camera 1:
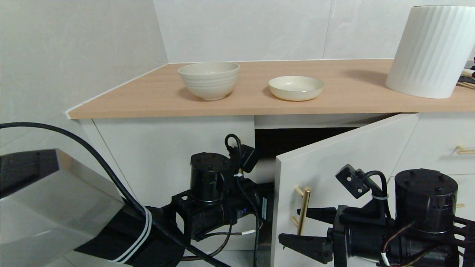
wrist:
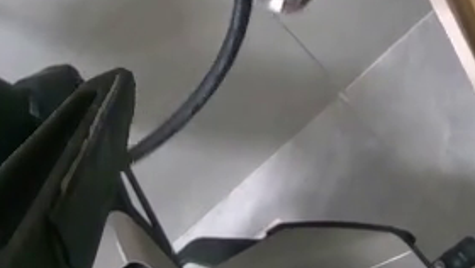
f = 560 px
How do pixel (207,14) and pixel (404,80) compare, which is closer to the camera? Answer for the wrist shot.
Pixel (207,14)
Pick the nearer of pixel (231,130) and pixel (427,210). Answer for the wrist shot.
Pixel (427,210)
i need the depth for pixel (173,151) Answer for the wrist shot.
92.5 cm
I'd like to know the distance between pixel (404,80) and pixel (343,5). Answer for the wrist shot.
17.1 cm
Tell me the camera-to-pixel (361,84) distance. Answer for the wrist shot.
91.7 cm
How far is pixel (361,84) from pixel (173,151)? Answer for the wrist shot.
33.2 cm
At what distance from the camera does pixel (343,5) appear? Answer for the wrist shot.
79.9 cm
